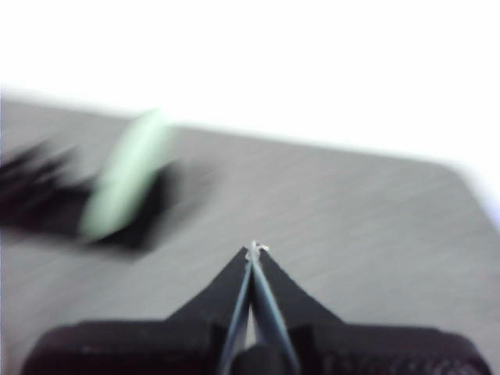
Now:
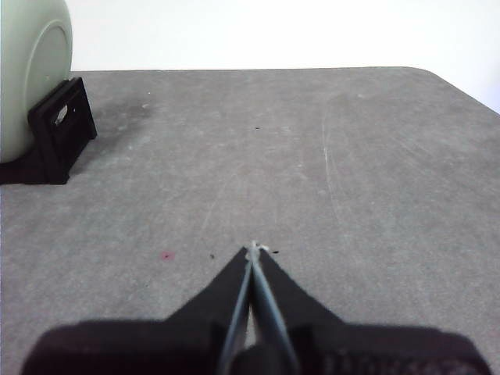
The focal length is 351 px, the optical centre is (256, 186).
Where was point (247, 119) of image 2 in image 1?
[299, 206]
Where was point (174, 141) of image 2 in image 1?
[237, 221]
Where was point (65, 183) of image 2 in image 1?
[152, 254]
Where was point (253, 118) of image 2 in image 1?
[304, 206]
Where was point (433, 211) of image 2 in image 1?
hidden
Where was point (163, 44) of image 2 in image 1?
[239, 109]
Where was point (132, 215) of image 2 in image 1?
hidden
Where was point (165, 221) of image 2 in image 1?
hidden
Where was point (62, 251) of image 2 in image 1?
hidden
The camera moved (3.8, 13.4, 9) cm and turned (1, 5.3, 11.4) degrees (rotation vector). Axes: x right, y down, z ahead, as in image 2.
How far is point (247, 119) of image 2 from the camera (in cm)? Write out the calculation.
Same point in image 1: (299, 206)
Lens distortion: small
With the camera's turn undone = (299, 206) rotated by (-1, -5.3, -11.4) degrees = (270, 206)
Shift in y = 206 - 119 = 87 px
Pixels from centre = 206 - 186 = 20 px
Depth = (focal length × move down - pixels from centre × move ahead) / shift = (351 × 13.4 - 20 × 9) / 87 = (4703.4 - 180) / 87 = 4523.4 / 87 = 52.0 cm
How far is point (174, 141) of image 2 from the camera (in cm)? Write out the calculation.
Same point in image 1: (237, 221)
Lens distortion: small
With the camera's turn undone = (237, 221) rotated by (-1, -5.3, -11.4) degrees = (212, 234)
Shift in y = 234 - 141 = 93 px
Pixels from centre = 234 - 186 = 48 px
Depth = (focal length × move down - pixels from centre × move ahead) / shift = (351 × 13.4 - 48 × 9) / 93 = (4703.4 - 432) / 93 = 4271.4 / 93 = 45.9 cm
